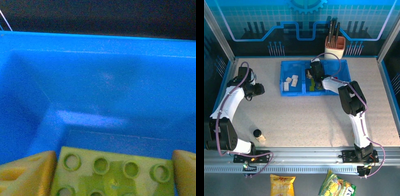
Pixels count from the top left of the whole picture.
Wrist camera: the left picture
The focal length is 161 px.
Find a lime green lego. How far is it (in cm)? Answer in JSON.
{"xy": [113, 173], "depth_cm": 8.1}
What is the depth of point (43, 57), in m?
0.09
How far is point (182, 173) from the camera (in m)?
0.08
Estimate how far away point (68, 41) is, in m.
0.08
